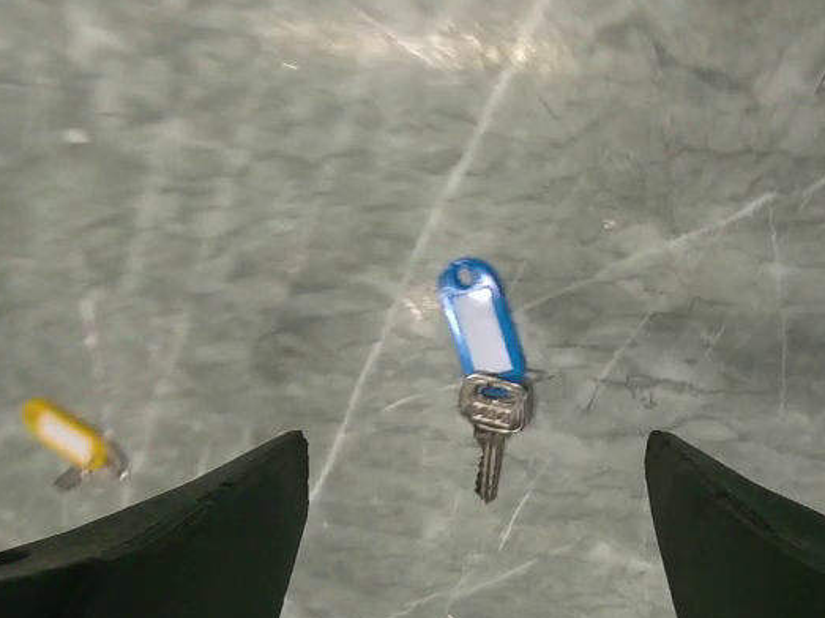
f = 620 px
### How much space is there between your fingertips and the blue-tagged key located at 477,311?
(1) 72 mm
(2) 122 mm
1

